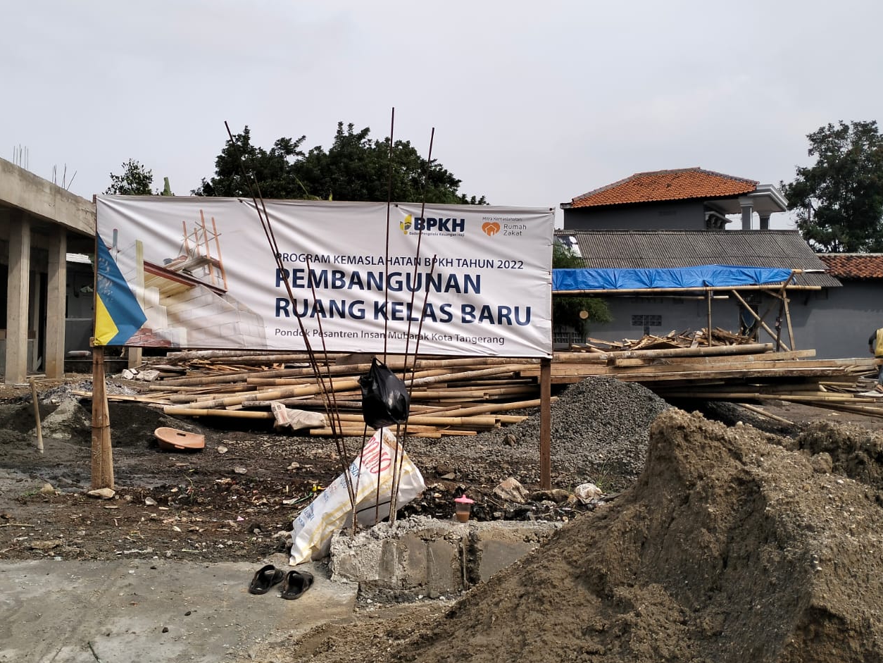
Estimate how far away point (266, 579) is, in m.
5.137
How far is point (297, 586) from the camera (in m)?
5.059
